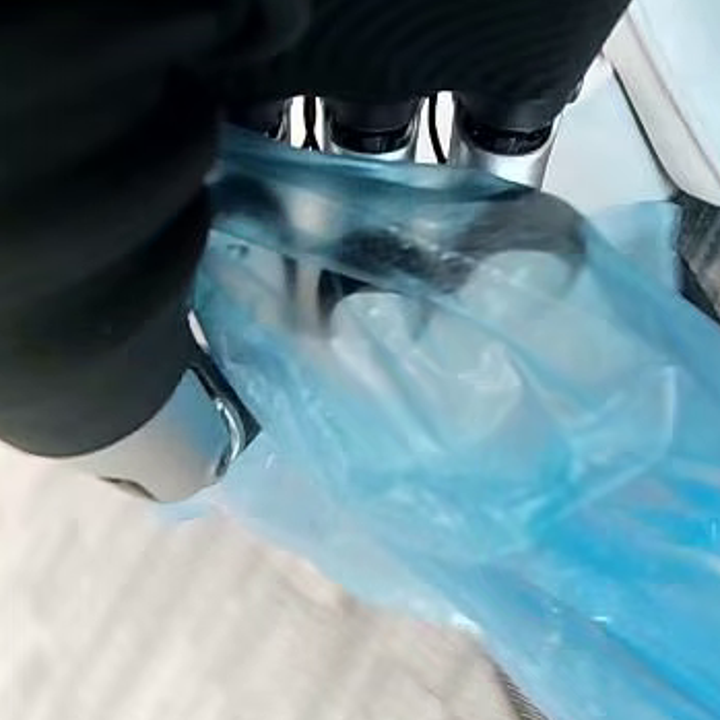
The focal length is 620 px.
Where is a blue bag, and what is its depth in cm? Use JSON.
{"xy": [518, 446], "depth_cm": 12.1}
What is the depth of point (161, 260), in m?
0.071
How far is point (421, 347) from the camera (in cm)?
11.6
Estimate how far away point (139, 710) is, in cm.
90.9
